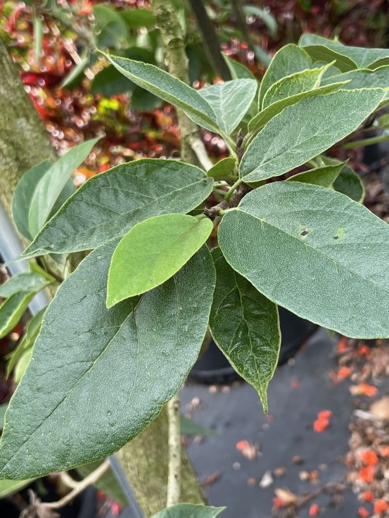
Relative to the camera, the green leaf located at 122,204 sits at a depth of 37 cm.
